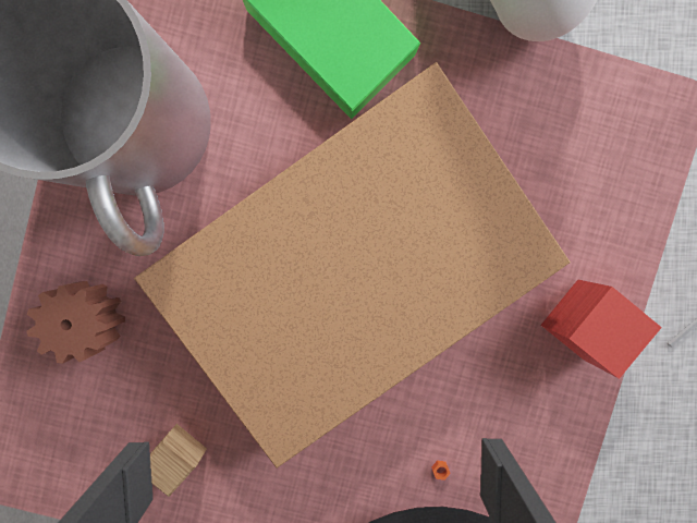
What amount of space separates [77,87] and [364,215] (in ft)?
0.60

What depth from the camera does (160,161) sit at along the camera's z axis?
0.765 feet

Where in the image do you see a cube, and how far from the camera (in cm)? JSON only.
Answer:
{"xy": [174, 459], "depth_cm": 26.8}

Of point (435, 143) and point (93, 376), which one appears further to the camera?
point (93, 376)

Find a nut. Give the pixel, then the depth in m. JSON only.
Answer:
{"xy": [437, 466], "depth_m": 0.292}

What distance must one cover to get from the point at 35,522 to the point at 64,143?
3.701 feet

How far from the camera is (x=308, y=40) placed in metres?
0.26

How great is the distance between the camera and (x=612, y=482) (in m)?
0.30

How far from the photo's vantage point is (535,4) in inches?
9.33

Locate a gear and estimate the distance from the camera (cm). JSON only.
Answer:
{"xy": [75, 320], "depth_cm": 26.1}

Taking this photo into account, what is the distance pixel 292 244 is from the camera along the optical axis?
0.25 meters

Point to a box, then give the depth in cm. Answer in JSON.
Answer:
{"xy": [354, 267], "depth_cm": 25.0}

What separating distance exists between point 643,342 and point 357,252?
16.4 cm

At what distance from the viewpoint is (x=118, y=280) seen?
28.4cm

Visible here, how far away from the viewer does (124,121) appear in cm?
27.4

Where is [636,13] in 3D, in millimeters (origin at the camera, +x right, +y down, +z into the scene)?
(172, -148, 281)

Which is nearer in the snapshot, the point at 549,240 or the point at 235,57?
the point at 549,240

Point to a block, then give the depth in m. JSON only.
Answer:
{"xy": [601, 326], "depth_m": 0.256}

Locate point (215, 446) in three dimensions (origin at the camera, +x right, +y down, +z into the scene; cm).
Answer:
(-8.3, 11.5, 29.3)

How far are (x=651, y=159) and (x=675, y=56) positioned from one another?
2.47 inches

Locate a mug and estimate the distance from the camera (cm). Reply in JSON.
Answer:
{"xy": [92, 102], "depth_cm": 27.3}

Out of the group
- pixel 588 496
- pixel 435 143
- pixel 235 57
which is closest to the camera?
pixel 435 143

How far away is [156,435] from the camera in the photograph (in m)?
0.29
